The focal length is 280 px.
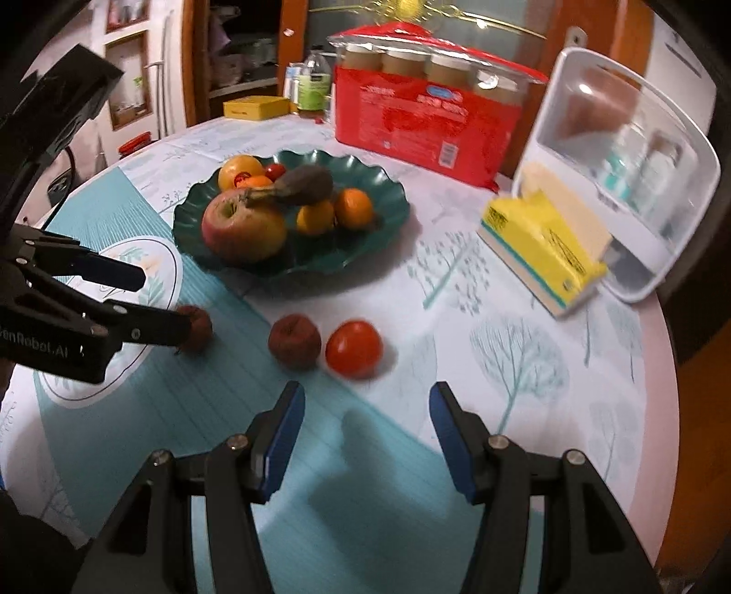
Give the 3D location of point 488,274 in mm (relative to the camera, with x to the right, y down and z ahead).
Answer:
(117, -38, 249)

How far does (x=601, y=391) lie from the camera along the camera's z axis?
0.592 feet

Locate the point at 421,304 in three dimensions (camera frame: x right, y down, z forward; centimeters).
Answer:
(4.3, -0.8, 21.6)

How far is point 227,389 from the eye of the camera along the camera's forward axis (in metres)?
0.15

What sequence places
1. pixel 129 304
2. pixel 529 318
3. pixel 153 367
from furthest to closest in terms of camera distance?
1. pixel 529 318
2. pixel 153 367
3. pixel 129 304

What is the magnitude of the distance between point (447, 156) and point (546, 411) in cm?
36.1

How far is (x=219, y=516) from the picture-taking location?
1.69 inches

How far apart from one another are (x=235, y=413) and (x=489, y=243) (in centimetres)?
28.2

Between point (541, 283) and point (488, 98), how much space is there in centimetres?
25.3

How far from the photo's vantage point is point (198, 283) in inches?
7.96

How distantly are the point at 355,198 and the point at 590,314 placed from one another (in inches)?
11.00

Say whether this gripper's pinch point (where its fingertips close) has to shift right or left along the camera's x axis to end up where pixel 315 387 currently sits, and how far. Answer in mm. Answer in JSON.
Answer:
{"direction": "left", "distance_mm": 33}

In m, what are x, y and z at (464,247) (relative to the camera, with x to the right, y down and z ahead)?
(0.102, -0.069, 0.271)

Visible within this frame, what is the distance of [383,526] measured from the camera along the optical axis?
118 millimetres

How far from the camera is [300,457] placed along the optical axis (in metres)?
0.14

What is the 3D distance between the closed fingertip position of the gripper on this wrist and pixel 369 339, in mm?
38

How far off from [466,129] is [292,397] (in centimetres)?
39.2

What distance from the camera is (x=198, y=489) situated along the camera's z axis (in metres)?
0.06

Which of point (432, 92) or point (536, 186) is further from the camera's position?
point (432, 92)

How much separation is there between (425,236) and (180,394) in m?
0.26

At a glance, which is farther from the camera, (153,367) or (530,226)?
(530,226)

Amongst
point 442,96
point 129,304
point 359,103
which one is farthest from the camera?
point 359,103

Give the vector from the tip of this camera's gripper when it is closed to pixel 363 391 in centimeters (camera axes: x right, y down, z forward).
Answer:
(-0.3, 1.1, 3.8)

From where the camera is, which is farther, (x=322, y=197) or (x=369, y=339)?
(x=322, y=197)

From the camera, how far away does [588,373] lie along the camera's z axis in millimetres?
192

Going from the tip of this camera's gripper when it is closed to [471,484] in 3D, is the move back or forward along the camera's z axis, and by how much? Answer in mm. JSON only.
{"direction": "back", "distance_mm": 69}

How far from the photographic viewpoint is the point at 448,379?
7.02 inches
